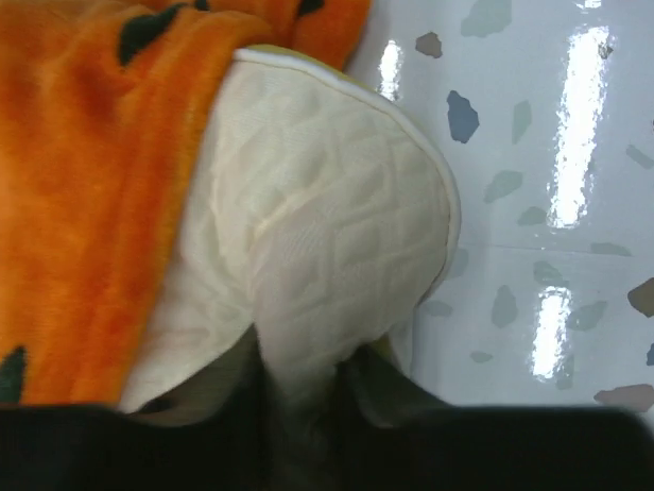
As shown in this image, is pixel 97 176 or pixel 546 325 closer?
pixel 97 176

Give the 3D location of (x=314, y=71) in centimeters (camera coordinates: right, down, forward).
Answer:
(-0.3, -4.7, 11.1)

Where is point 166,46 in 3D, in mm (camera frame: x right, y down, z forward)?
(-46, -57, 118)

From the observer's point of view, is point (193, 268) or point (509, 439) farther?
point (193, 268)

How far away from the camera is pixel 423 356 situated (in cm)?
17.6

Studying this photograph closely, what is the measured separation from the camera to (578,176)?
0.489ft

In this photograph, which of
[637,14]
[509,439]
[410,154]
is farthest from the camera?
[637,14]

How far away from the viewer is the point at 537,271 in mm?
158

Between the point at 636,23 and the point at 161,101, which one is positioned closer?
the point at 161,101

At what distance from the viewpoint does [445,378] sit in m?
0.17

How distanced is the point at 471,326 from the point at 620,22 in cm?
12.0

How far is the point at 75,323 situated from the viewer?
0.13 meters

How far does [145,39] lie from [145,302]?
7.8cm

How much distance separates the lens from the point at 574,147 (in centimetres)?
14.8

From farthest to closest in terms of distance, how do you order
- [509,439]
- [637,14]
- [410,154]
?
[637,14] → [410,154] → [509,439]

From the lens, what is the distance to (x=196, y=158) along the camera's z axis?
0.387 ft

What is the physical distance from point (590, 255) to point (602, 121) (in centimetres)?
4.8

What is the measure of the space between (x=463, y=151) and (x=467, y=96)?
0.02 metres

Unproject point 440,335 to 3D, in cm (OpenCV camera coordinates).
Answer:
(4.8, 3.8, 17.3)

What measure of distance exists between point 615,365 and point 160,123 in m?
0.18

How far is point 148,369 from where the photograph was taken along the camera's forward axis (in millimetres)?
134

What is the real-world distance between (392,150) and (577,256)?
92 mm

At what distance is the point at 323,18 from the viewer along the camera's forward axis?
0.15 metres
